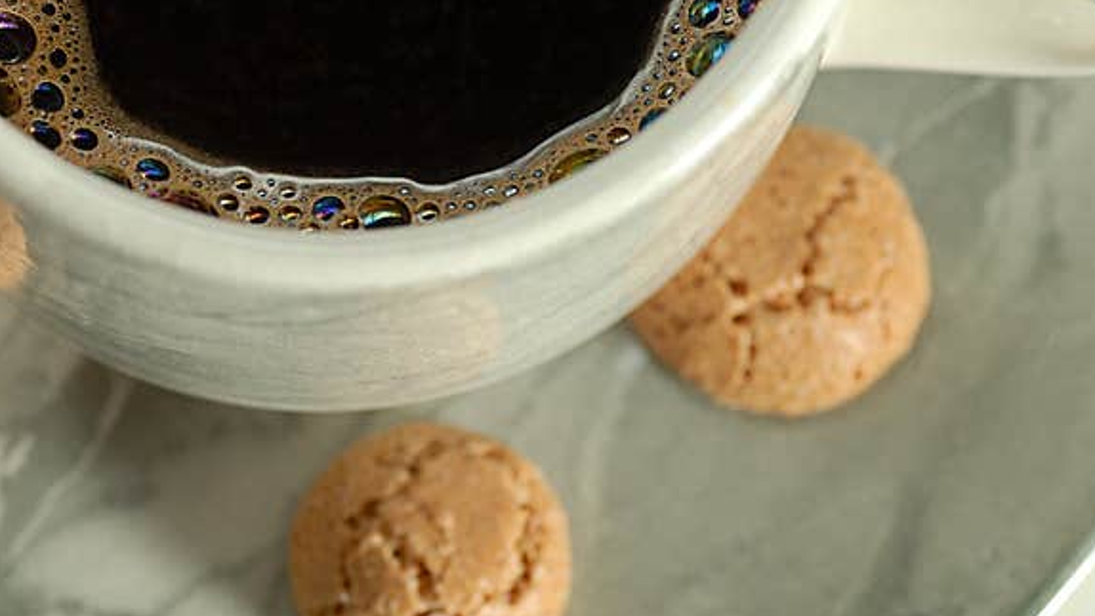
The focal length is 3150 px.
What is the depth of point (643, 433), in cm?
27.6
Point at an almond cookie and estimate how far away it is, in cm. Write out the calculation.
Position in the image: (800, 285)
Opposite edges: (701, 388), (899, 182)
Span in pixels = √((899 − 701)² + (388 − 182)²) = 286 px
Physical span ≈ 2.5 cm
Depth = focal length × physical span / span in pixels = 3150 × 2.5 / 286 = 27.5 cm
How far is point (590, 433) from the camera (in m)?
0.28
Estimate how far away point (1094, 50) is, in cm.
24.2
